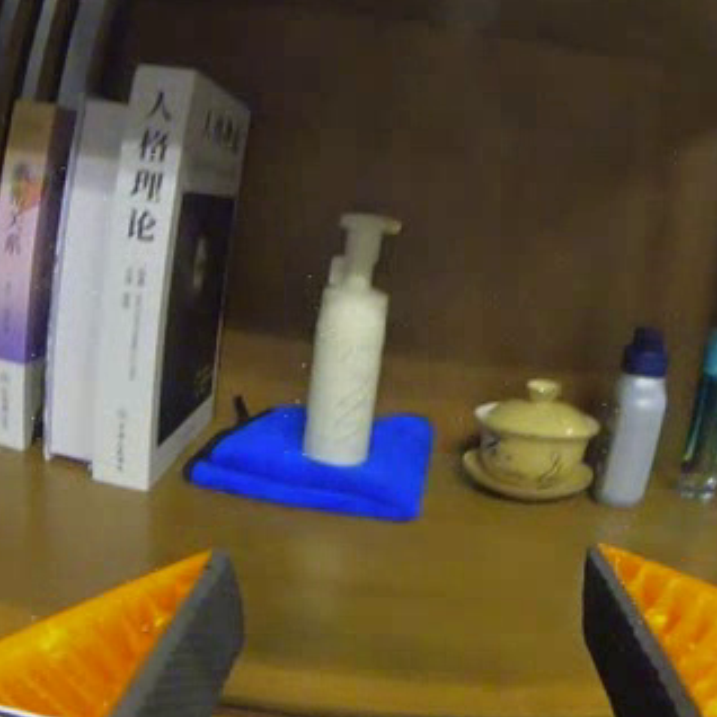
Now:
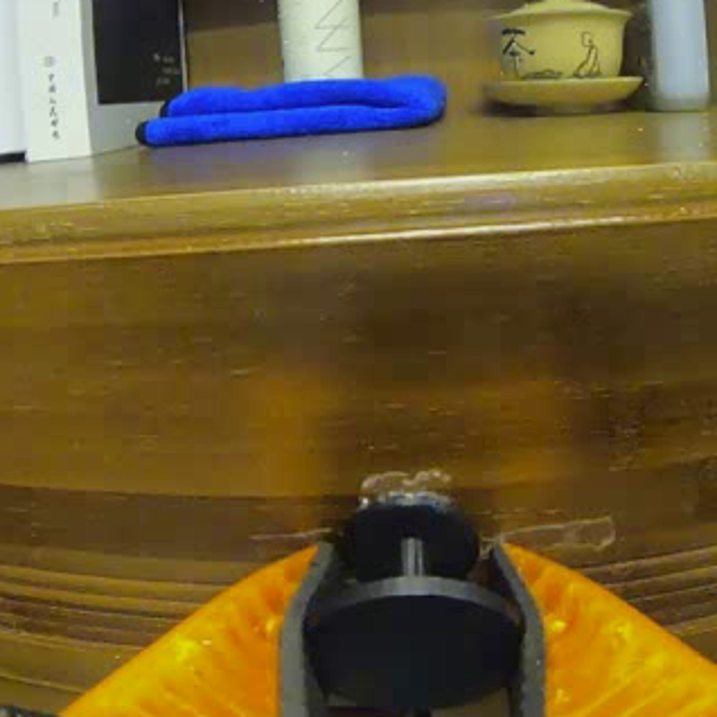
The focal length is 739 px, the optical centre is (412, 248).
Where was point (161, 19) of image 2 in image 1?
[206, 334]
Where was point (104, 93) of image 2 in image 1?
[162, 433]
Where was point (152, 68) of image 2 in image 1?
[195, 383]
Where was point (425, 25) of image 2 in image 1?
[430, 372]
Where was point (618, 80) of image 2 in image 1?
[571, 484]
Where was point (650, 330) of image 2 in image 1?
out of view
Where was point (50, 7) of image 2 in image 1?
[126, 369]
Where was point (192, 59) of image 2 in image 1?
[226, 363]
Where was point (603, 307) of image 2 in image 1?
out of view
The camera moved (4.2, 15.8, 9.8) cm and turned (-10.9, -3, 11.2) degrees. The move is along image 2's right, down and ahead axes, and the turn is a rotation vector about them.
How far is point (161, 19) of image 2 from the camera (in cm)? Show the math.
Match in image 1: (206, 334)
Lens distortion: too large to triangulate
Depth by eye ≈ 40.8 cm
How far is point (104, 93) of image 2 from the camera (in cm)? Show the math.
Match in image 1: (162, 433)
Lens distortion: too large to triangulate
Depth by eye ≈ 32.9 cm
